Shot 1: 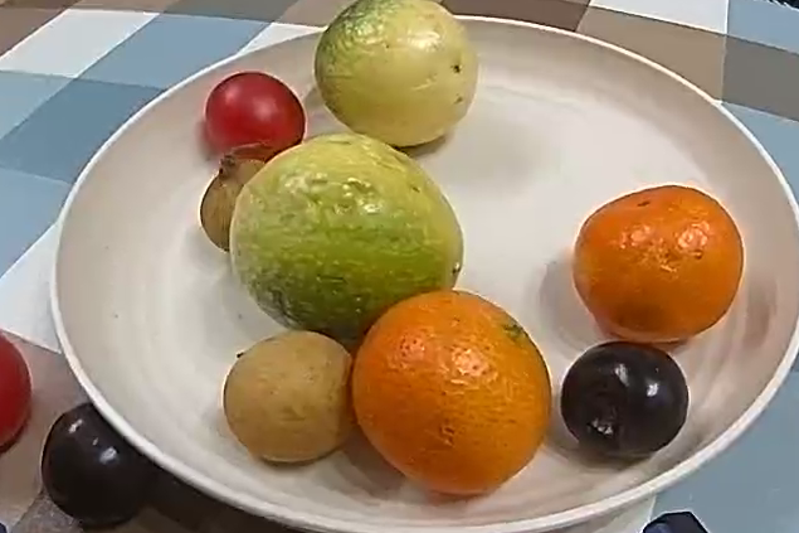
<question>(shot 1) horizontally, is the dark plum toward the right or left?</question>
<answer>Left.</answer>
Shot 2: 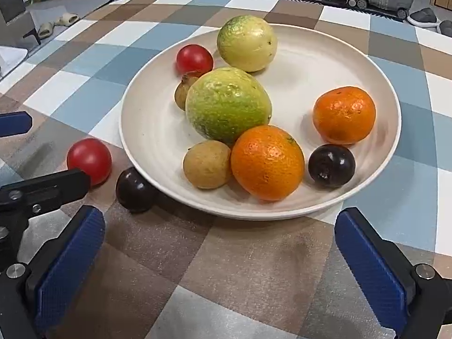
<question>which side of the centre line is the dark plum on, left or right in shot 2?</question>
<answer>Left.</answer>
